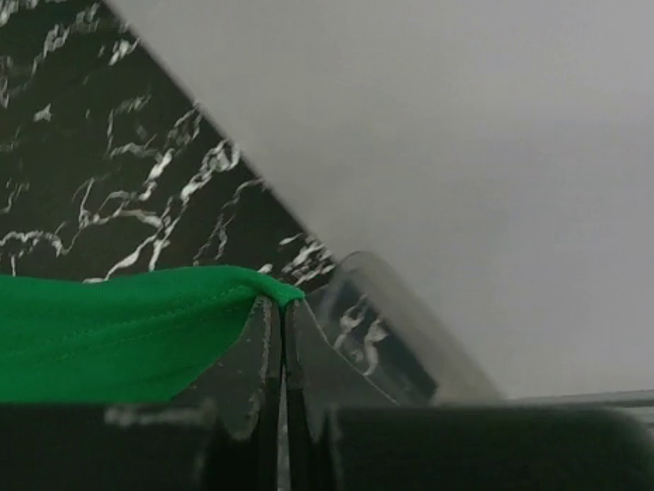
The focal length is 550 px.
From where the picture was taken, the spot at (646, 234) is about 44.2 cm away.
Taking depth into account, the spot at (386, 165) and the spot at (50, 21) are 31.0 cm apart.
Given the spot at (338, 191) and the spot at (50, 21), the farther one from the lens is the spot at (338, 191).
